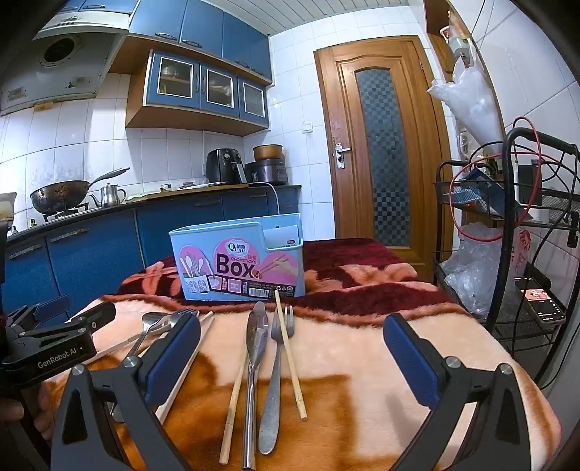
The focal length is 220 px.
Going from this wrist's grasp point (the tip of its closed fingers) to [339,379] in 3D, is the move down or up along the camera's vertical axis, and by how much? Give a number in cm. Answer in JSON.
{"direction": "down", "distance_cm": 6.0}

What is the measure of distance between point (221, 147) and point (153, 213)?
1113 mm

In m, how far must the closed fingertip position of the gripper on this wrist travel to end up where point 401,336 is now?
0.07

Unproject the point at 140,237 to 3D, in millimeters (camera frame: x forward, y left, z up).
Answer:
(706, 573, 53)

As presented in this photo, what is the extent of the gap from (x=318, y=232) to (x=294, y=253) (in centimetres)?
145.6

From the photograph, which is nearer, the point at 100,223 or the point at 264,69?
the point at 100,223

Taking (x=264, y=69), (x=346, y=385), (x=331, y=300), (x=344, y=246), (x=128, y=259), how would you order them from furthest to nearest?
(x=264, y=69) → (x=128, y=259) → (x=344, y=246) → (x=331, y=300) → (x=346, y=385)

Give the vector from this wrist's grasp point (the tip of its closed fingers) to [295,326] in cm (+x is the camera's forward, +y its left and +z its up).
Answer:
(9.3, -0.4, -4.1)

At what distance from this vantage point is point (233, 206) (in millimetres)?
1135

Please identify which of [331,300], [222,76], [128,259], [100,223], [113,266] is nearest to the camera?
[331,300]

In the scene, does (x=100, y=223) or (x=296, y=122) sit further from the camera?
(x=296, y=122)

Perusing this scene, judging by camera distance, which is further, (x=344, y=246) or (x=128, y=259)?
(x=128, y=259)

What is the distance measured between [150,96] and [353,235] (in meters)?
1.54

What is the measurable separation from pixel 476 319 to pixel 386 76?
5.350 feet

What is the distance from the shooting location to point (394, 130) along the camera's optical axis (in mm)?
1185

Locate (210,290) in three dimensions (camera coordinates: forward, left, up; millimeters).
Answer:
(299, 114, -56)

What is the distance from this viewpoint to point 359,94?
1188 millimetres

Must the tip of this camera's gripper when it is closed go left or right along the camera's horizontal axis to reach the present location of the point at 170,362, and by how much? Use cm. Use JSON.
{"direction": "left", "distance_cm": 4.9}

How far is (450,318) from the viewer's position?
18.5 cm

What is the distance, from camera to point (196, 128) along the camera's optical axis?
1.33m

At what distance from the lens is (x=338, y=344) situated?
7.31 inches

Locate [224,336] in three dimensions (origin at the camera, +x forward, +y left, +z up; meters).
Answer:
(0.214, 0.070, -0.089)

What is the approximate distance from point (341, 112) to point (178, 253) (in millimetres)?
1459

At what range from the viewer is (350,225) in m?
1.49

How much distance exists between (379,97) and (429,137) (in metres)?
0.43

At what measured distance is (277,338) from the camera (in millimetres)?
204

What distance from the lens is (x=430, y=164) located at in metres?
1.15
